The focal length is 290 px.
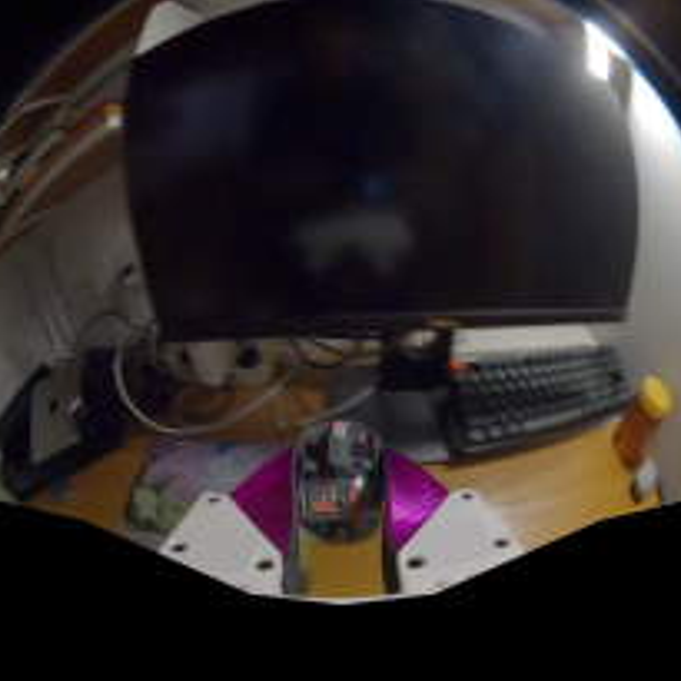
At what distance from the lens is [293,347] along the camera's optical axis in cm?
49.1

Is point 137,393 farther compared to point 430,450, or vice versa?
point 137,393

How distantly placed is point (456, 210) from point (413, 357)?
226 millimetres

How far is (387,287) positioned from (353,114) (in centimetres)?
14.3

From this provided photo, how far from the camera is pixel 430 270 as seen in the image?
0.226 metres

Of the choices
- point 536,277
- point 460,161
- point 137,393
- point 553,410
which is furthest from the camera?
point 137,393

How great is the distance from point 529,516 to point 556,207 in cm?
33.2

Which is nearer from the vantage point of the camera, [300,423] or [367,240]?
[367,240]

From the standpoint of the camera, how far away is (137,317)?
54.2 centimetres

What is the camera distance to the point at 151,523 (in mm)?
250

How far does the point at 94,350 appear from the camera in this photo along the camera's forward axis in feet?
1.806

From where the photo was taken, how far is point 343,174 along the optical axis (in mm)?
190

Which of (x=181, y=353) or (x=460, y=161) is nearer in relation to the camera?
(x=460, y=161)

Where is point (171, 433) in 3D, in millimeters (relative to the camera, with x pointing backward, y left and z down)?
(-383, 266, 146)

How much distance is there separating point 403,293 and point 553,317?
16.6 cm

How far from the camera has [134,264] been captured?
17.56 inches

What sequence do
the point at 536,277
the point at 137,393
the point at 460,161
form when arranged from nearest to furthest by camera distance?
the point at 460,161 < the point at 536,277 < the point at 137,393

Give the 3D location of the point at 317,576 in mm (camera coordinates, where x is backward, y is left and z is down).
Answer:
(-219, 24, 238)

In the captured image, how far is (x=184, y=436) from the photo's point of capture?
0.379 m

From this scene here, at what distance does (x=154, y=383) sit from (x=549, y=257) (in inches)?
25.08

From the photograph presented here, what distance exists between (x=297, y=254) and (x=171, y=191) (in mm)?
128

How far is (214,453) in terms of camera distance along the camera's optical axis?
35.6 centimetres

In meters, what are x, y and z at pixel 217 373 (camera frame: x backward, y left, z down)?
(-0.427, 0.193, 0.052)
